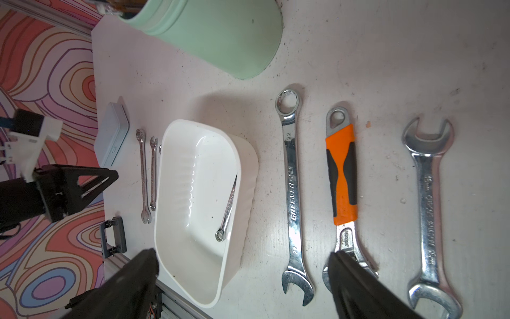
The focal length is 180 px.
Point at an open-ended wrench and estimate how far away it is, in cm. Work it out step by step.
Pixel: (429, 286)
Opposite edges: (427, 139), (435, 301)
Apparent size = √((435 - 427)² + (301 - 139)²) = 162 px
Actual size ≈ 14.1 cm
Depth = focal length × actual size / apparent size = 180 × 14.1 / 162 = 15.7 cm
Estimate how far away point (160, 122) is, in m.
0.410
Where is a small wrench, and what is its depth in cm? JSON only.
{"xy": [140, 134], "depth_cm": 45.5}
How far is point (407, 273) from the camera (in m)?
0.178
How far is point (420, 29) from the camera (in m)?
0.164
